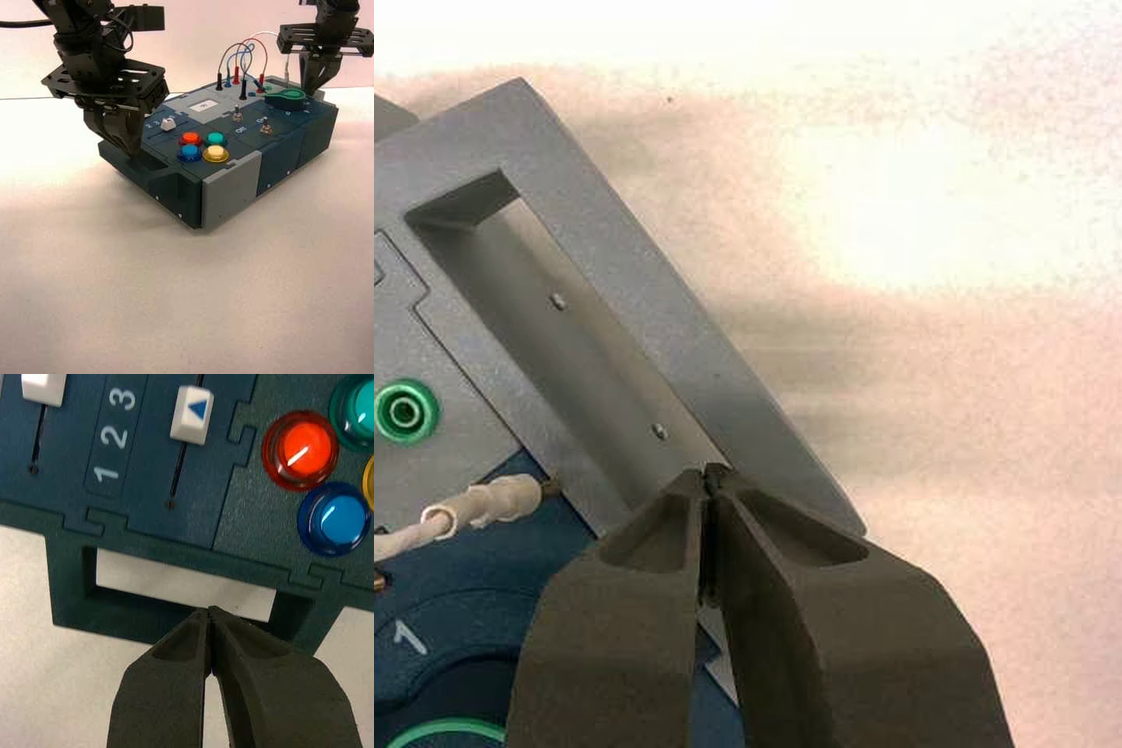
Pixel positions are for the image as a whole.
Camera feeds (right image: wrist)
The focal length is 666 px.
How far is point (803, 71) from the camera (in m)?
0.204
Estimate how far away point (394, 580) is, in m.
0.147
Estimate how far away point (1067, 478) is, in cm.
22.0
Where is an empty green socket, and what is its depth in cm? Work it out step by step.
Position in the image: (404, 413)
Edge pixels: (406, 379), (406, 443)
Size in pixels = 443 - 379 = 64 px
Actual size ≈ 1.4 cm
Depth = focal length · actual size / size in pixels = 666 · 1.4 / 64 = 14.6 cm
